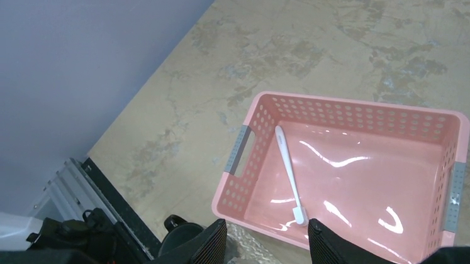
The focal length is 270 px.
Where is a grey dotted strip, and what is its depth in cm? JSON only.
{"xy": [232, 163], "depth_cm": 41.0}
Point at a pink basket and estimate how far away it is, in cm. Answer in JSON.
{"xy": [379, 153], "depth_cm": 42.1}
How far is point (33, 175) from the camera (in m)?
0.64
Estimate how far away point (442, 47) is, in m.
0.45
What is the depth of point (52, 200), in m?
0.65
